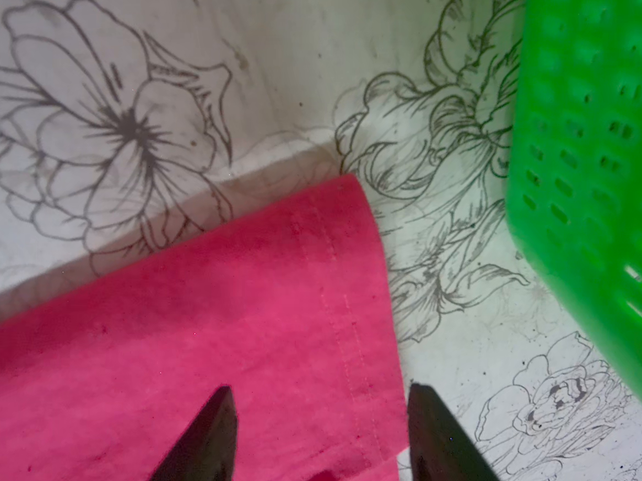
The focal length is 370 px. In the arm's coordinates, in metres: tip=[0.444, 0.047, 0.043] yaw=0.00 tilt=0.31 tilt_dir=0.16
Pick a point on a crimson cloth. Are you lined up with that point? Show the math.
Crimson cloth: pixel (16, 434)
Where the gripper would land: (303, 335)
Offset right in the image: about -0.080 m
Offset up in the image: about -0.010 m
Image right, in the arm's axes = (cos(yaw), sin(yaw)) = (cos(0.00), sin(0.00)) = (1.000, 0.000)
Image up, in the arm's axes = (-sin(yaw), cos(yaw)) = (0.000, 1.000)
Move = offset right * image right + offset up * image up = -0.080 * (1.000, 0.000) + (-0.010) * (0.000, 1.000) = (-0.080, -0.010) m
Goal = tip + move = (0.444, 0.047) + (-0.080, -0.010) = (0.364, 0.037) m
Distance to move = sqrt((-0.080)^2 + (-0.010)^2) = 0.081 m
Lined up (within 0.02 m)? 0.081 >= 0.02, so no
